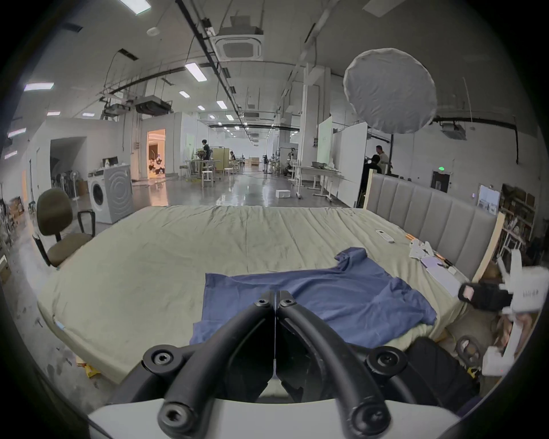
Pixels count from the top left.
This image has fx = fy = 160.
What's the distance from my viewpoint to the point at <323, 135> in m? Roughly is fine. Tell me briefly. 4.1 metres.
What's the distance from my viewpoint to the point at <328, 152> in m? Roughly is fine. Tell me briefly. 3.9 metres.
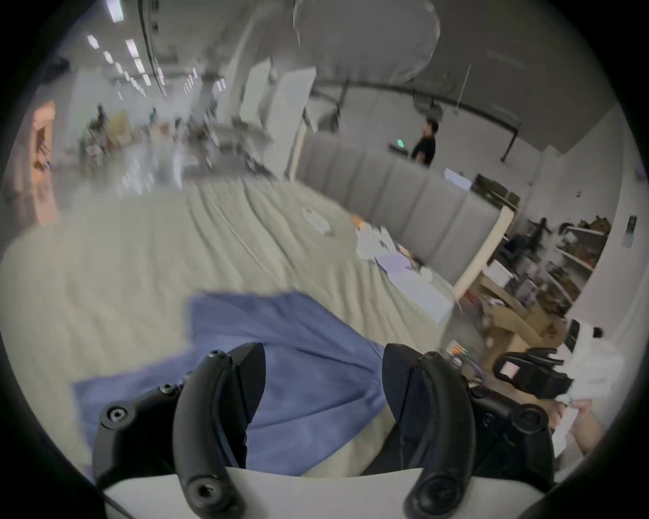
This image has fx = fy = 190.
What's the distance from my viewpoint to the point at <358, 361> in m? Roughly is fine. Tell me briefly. 0.3 metres.
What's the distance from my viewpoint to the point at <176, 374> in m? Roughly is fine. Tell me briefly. 0.2 metres.
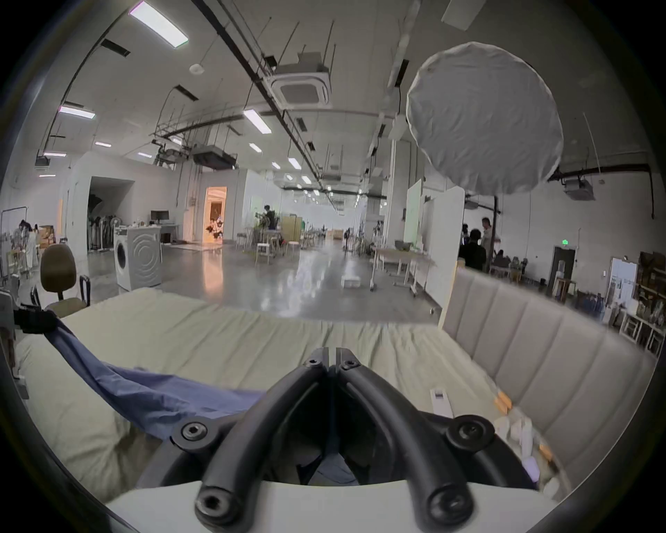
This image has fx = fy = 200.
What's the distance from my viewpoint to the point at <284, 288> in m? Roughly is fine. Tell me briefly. 3.0 metres.
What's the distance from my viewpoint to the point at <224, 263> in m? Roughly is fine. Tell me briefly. 4.0 metres.
